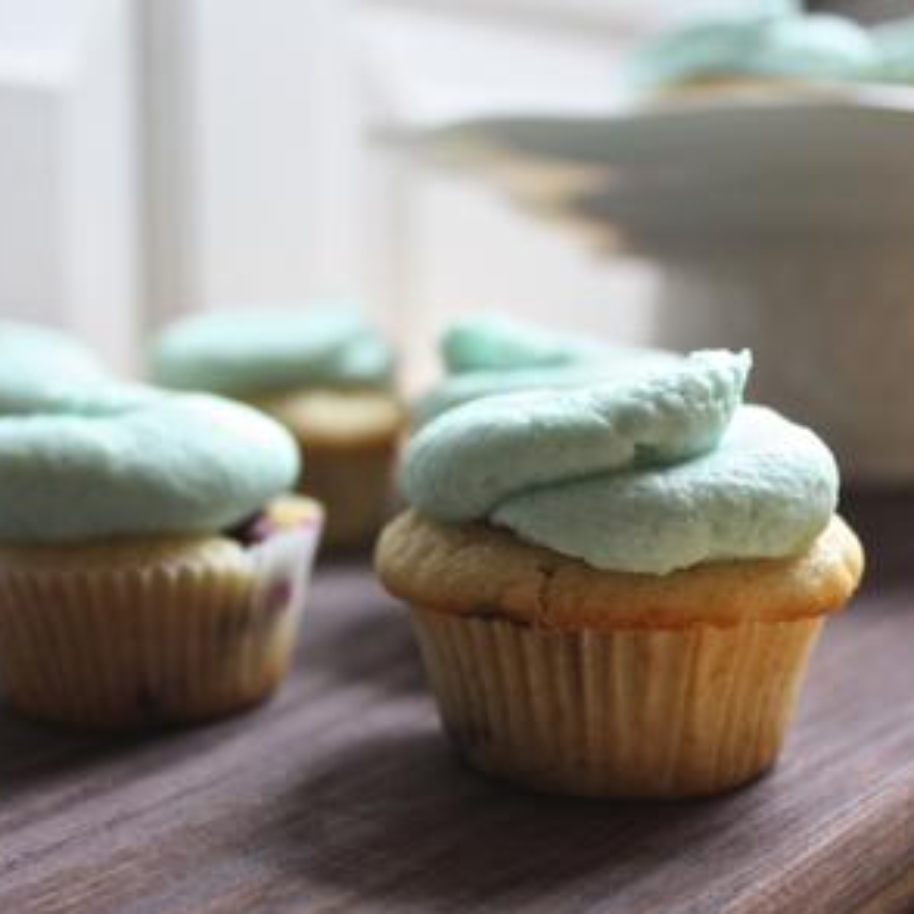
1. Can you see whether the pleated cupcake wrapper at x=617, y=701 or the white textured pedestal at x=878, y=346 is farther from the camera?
the white textured pedestal
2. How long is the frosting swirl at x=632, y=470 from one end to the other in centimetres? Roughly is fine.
6 cm
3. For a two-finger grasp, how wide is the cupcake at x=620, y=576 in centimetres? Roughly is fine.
7 cm
